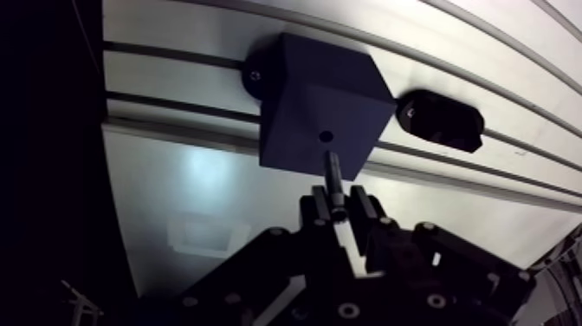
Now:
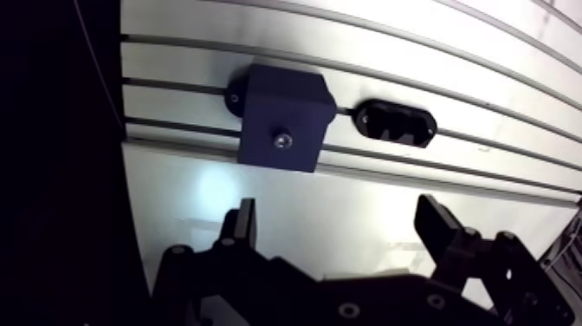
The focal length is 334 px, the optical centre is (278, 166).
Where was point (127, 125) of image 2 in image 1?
[109, 101]
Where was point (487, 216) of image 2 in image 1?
[504, 219]
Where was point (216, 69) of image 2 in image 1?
[233, 36]
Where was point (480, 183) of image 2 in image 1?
[507, 185]
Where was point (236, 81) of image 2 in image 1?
[259, 54]
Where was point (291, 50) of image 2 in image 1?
[333, 19]
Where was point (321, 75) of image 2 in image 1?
[370, 56]
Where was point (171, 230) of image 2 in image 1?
[162, 223]
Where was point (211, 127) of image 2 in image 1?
[218, 108]
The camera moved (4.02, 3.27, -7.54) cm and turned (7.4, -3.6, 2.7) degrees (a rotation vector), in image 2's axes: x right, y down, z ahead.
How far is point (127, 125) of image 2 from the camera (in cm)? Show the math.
Same point in image 1: (109, 101)
Lens distortion: too large to triangulate
Depth by eye ≈ 36.5 cm
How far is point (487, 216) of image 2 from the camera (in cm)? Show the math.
Same point in image 1: (504, 219)
Lens distortion: too large to triangulate
Depth by eye ≈ 44.9 cm
